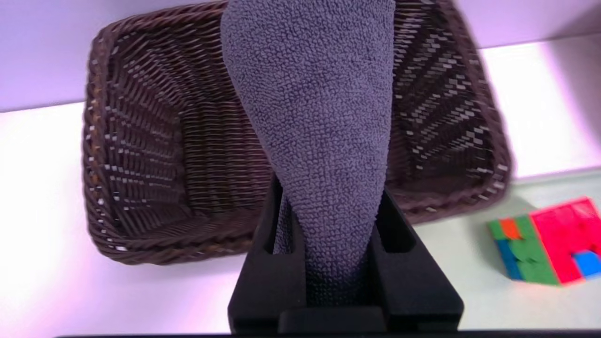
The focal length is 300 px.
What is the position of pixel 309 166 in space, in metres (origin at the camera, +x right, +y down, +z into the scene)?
(0.002, -0.001, 0.075)

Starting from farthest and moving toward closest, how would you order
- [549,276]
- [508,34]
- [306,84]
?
[508,34] > [549,276] > [306,84]

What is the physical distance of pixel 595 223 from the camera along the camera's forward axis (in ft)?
0.765

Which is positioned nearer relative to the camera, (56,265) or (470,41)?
(470,41)

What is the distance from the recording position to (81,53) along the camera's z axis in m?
0.290

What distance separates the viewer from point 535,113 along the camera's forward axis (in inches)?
13.05

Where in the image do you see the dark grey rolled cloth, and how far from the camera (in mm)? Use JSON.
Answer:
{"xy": [309, 94], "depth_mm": 76}

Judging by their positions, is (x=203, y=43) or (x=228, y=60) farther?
(x=203, y=43)

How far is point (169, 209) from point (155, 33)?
5.95 inches

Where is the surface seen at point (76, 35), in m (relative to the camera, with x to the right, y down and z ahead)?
(-0.201, -0.121, 0.269)

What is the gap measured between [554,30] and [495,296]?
12.27 inches

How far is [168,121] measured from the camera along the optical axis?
1.008 feet

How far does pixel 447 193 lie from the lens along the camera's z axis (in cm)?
21.0

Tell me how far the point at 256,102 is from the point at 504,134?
203 millimetres

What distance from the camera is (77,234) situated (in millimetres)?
303

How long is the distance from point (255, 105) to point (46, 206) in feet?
1.140

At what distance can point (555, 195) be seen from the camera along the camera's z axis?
29.8 centimetres

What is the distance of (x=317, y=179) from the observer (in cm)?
7.4
